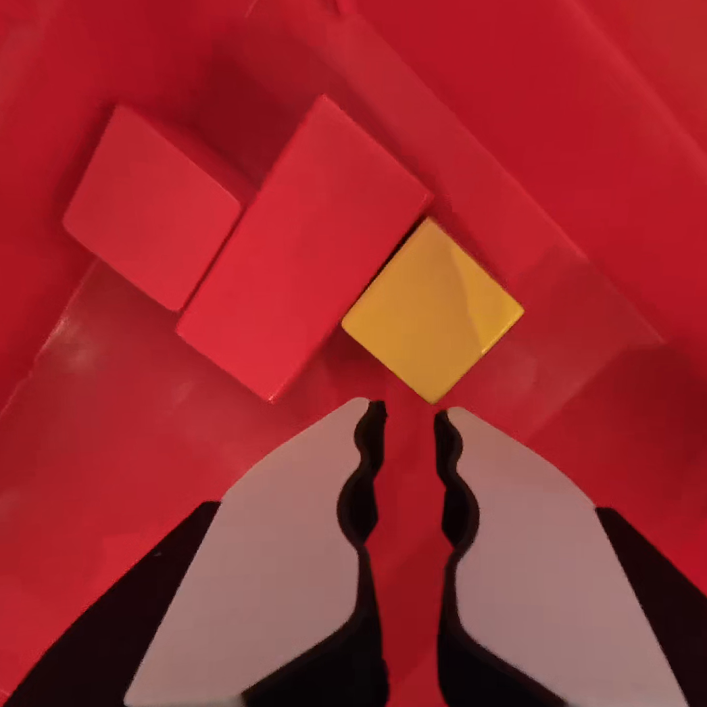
dist the surface at (639, 217) to the surface at (588, 178)?
Answer: 1.2 centimetres
How far from the surface at (289, 694) is the surface at (500, 12)?
A. 19.6 centimetres
B. 40.6 centimetres
C. 9.4 centimetres
D. 84.3 centimetres
Answer: C
Which is more close to camera, the surface at (289, 694) or the surface at (500, 12)?
A. the surface at (500, 12)
B. the surface at (289, 694)
Answer: B
If you measured straight from the surface at (128, 15) to the surface at (275, 704) with a ruler, what would you get?
A. 21.4 centimetres
B. 6.8 centimetres
C. 12.0 centimetres
Answer: C
How far away does the surface at (128, 15) sit from the point where this was shot?
A. 5.7 centimetres
B. 11.8 centimetres
Answer: B
Who is nearer to the camera, the surface at (639, 217) or the surface at (558, 374)?
A. the surface at (558, 374)
B. the surface at (639, 217)
Answer: B
